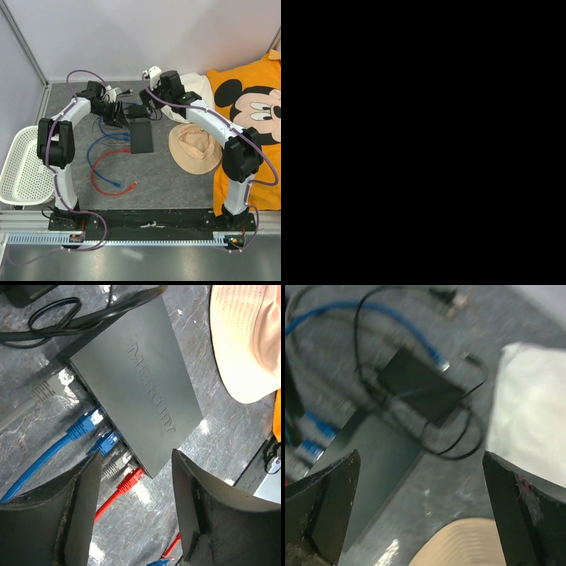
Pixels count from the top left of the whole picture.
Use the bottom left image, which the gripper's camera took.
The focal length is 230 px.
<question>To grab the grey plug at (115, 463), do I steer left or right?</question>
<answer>left</answer>
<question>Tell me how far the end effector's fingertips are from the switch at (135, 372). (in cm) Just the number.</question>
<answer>8.0</answer>
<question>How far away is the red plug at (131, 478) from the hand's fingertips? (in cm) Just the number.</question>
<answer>10.1</answer>
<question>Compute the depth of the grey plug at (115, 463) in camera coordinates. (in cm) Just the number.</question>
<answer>22.5</answer>
